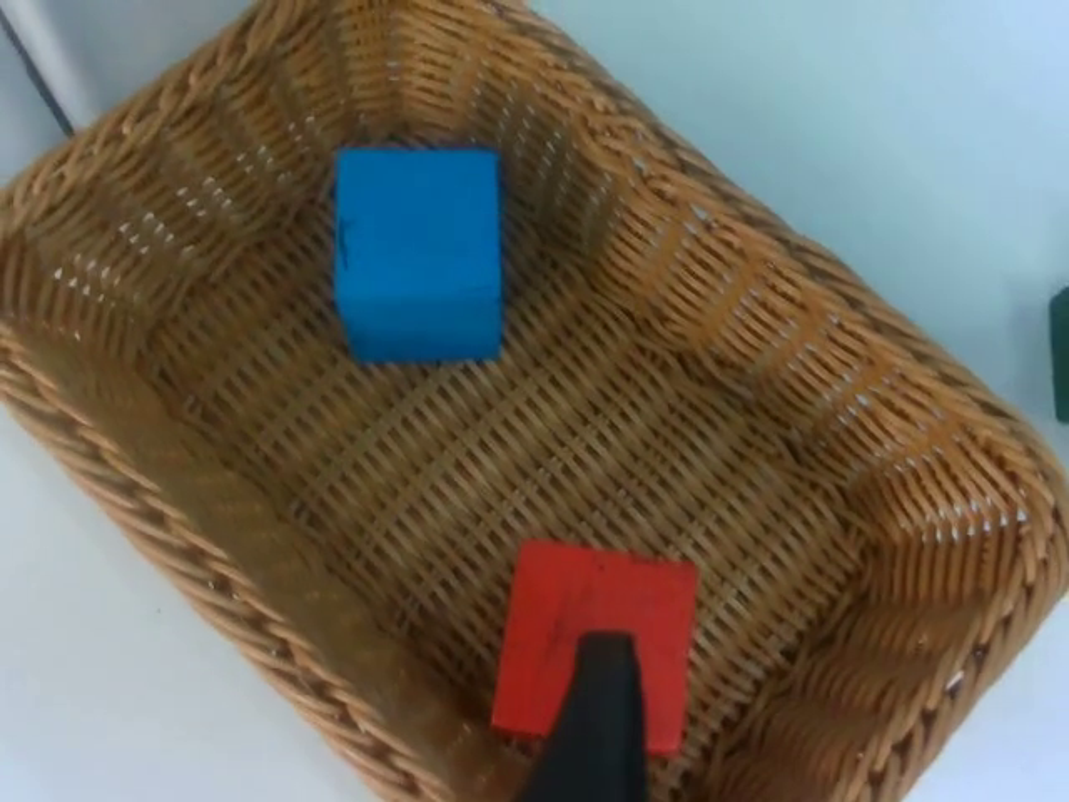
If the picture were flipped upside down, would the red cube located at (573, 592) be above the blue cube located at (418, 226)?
Yes
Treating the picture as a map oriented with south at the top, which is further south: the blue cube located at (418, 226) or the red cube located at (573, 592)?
The blue cube
